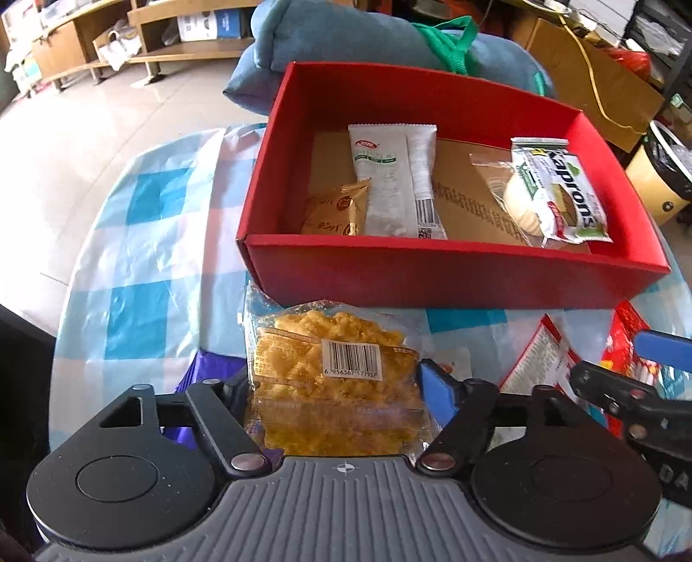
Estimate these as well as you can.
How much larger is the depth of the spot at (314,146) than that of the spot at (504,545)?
Just about 214 millimeters.
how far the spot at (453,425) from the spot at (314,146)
roughly 240 millimeters
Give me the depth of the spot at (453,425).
74 millimeters, roughly.
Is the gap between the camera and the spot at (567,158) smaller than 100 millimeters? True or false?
False.
